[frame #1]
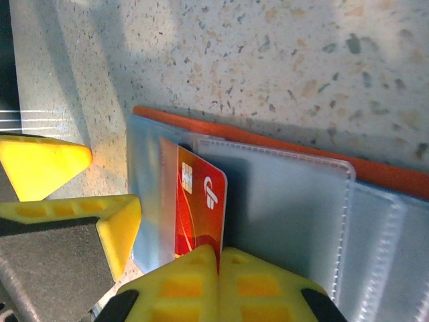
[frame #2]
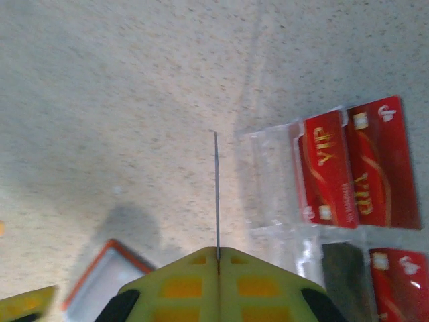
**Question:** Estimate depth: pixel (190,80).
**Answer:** 29.0 cm

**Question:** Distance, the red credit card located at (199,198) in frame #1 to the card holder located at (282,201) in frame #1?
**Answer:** 3.1 cm

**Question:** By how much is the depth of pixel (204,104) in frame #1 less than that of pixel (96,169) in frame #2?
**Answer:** 18.9 cm

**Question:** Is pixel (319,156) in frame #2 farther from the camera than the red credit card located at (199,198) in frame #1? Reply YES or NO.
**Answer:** YES

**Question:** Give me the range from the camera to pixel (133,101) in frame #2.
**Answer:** 29.4 cm

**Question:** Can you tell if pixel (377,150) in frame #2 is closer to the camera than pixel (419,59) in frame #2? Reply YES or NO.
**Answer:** YES

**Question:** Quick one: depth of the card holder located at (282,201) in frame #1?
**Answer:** 7.8 cm

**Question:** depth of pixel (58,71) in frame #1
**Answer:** 25.3 cm

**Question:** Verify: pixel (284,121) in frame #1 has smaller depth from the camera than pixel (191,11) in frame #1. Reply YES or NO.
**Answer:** YES

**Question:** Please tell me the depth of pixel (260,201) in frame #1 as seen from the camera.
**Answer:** 8.4 cm

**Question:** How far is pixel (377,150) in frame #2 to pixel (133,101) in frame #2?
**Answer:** 24.2 cm

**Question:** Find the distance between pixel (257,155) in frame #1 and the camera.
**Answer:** 8.2 cm

